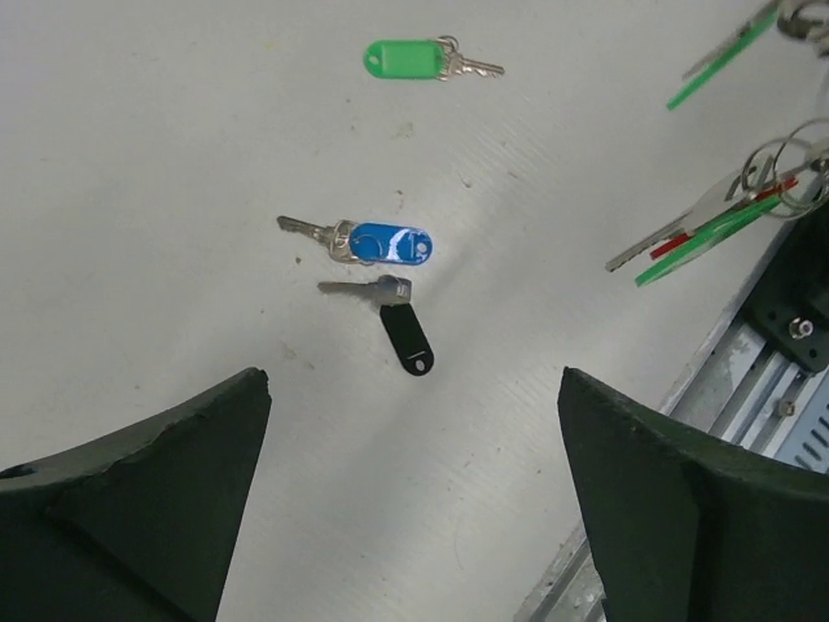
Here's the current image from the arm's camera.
Is the green plastic tag near [390, 58] narrow enough to fit between fingers with a 4 cm opening?
=> Yes.
Is the black plastic tag near [416, 355] more than 4 cm wide from edge to edge?
=> No.
Relative to the photo, should the black plastic tag near [416, 355] be pushed down or up so it arrives at the green plastic tag near [390, 58]?
=> up
For the blue-capped key near [367, 242] to reach the location of the black plastic tag near [416, 355], what distances along the camera's left/right, up/down and forward/back are needed? I need it in centimeters.
=> right: 2.9, down: 6.5, forward: 0.1
